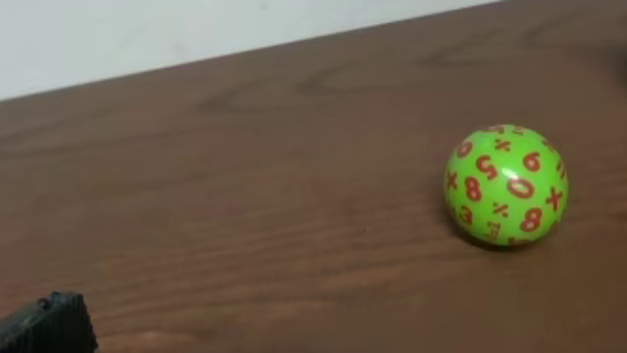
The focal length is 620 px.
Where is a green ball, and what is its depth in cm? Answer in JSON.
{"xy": [507, 172], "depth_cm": 30.9}
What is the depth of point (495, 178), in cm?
31.1
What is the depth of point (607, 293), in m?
0.31
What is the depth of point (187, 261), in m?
0.36
